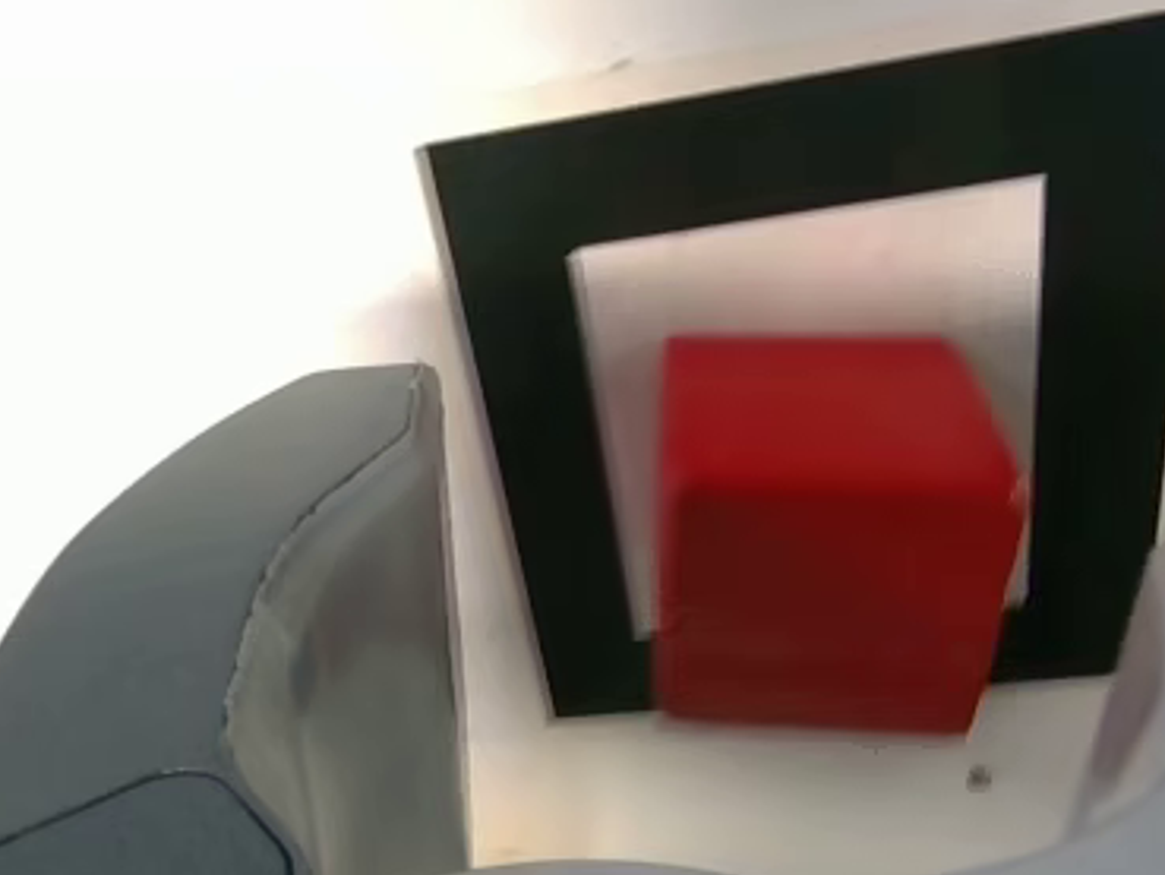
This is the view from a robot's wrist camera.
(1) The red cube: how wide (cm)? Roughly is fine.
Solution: roughly 4 cm
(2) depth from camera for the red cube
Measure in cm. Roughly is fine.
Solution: roughly 15 cm
